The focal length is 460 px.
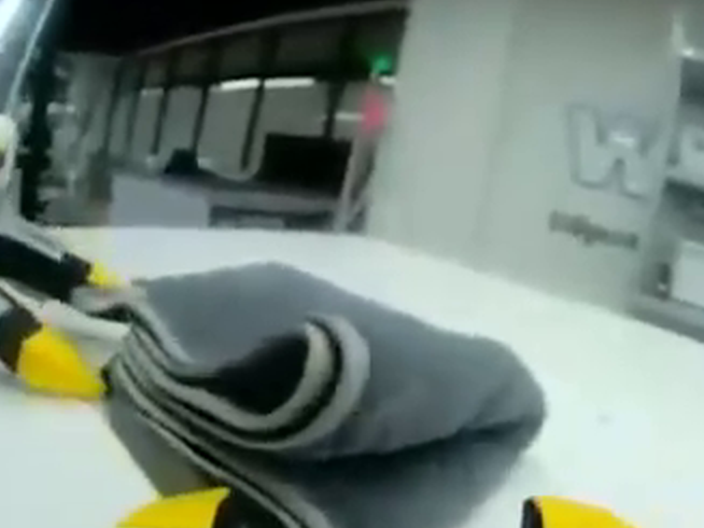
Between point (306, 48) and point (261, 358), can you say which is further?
point (306, 48)

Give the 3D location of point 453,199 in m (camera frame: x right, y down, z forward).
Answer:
(0.566, -0.366, 2.514)

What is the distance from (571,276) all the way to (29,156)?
8.061 ft

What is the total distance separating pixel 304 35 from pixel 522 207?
8.718 ft

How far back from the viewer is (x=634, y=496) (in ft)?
0.649

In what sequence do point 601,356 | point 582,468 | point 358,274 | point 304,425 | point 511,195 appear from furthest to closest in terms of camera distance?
point 511,195
point 358,274
point 601,356
point 582,468
point 304,425

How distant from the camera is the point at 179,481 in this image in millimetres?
165

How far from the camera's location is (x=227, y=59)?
4.379 metres

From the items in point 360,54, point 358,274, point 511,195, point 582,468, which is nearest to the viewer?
point 582,468

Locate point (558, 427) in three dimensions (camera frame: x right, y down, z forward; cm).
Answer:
(14.1, 11.1, 27.6)

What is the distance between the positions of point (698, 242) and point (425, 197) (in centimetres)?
156.7

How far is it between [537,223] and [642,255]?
845mm

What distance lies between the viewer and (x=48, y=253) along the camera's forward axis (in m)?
0.246

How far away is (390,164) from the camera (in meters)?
2.689

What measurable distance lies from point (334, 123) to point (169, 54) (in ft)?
9.140

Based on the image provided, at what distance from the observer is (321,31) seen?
3.727 metres

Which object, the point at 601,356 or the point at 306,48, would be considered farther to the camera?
the point at 306,48

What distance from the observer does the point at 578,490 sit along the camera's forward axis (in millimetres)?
203

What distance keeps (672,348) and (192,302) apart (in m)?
0.705

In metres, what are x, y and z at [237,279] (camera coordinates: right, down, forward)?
(-0.064, 0.008, 0.254)

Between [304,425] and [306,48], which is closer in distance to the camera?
[304,425]

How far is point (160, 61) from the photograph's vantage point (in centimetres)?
496.8

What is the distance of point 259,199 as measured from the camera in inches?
93.09
